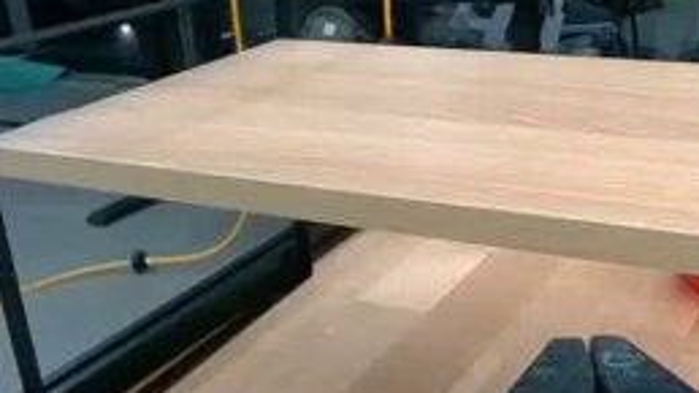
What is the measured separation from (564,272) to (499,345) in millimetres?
96

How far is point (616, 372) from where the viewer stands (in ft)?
0.29

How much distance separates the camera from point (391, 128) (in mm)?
326

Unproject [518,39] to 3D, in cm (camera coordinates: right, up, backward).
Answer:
(46.2, 42.4, -234.7)

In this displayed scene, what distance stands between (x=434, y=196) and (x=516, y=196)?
0.94 inches

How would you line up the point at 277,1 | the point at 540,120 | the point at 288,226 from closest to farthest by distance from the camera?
the point at 540,120 < the point at 288,226 < the point at 277,1

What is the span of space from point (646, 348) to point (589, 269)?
0.10 metres

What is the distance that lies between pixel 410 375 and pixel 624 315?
0.13 meters

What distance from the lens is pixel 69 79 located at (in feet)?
14.62

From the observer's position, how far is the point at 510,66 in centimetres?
40.2

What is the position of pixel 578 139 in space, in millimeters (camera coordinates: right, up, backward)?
(79, 20, -295)

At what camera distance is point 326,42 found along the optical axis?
471mm

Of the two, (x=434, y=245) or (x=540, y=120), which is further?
(x=434, y=245)

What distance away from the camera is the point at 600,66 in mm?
391

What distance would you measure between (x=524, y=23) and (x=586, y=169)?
2151mm

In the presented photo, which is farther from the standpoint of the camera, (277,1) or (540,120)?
(277,1)

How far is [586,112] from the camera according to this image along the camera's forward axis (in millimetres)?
326

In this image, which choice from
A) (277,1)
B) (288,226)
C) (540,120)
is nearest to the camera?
(540,120)

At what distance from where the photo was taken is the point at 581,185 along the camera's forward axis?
257 millimetres

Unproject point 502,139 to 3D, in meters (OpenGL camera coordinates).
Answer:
(0.054, 0.020, -0.302)

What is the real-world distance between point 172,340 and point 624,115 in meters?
0.28

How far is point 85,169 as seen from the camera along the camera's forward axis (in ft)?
1.06
